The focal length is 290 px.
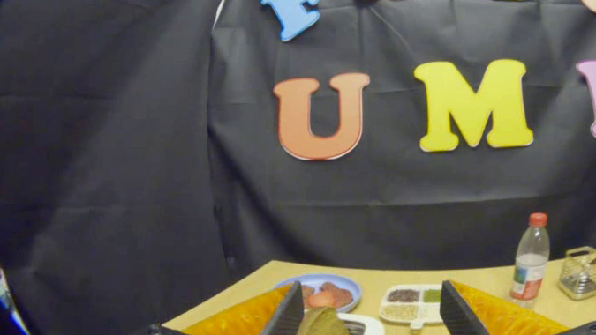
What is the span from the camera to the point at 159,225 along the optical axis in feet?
2.610

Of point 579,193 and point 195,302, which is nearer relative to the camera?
point 579,193

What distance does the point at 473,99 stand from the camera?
2.329 feet

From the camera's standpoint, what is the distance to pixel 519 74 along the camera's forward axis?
2.098 ft

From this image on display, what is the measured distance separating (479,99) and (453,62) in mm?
160

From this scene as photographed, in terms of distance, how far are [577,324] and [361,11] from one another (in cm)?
117.1

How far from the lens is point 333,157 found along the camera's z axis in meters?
0.869

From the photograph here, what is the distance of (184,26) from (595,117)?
4.887 ft

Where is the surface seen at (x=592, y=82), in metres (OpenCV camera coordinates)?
(0.933, -0.332, 0.502)

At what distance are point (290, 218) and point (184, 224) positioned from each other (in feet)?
1.179

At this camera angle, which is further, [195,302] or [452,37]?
[195,302]

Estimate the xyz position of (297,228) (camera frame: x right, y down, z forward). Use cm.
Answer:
(-1.0, 22.4, 89.9)

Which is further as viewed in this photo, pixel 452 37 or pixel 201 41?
pixel 201 41

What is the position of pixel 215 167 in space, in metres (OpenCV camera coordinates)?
(-0.290, 0.003, 0.967)

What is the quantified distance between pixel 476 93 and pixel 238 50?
835 millimetres

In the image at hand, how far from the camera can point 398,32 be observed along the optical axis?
793 millimetres

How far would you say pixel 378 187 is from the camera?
0.818 meters

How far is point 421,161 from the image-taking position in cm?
77.4

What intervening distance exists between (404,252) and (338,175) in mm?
339

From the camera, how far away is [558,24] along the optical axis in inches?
21.10

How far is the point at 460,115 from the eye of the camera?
0.729 meters
